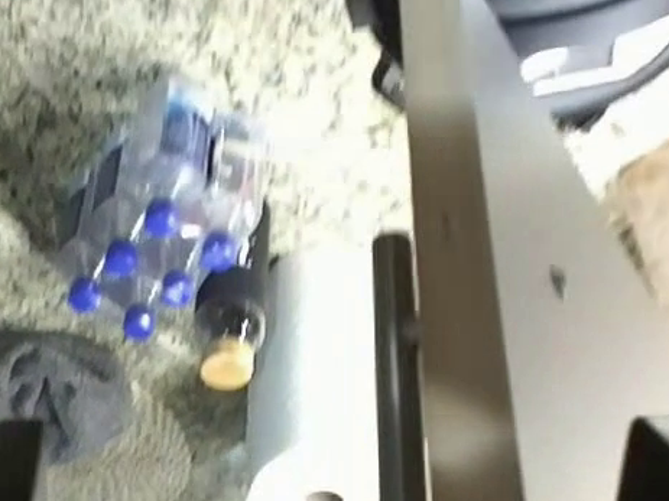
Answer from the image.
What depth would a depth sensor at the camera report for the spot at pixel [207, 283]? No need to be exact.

From the viewpoint of this photo, the spot at pixel [207, 283] is 1059 mm away.

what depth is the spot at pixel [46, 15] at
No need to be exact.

From where the picture was taken, the spot at pixel [46, 15] is about 978 mm away.

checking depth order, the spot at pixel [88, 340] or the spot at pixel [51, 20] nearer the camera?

In the depth comparison of the spot at pixel [88, 340] and the spot at pixel [51, 20], the closer one is the spot at pixel [51, 20].

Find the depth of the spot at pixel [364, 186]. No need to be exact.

Measured from the camera, the spot at pixel [364, 186] is 1145 mm away.

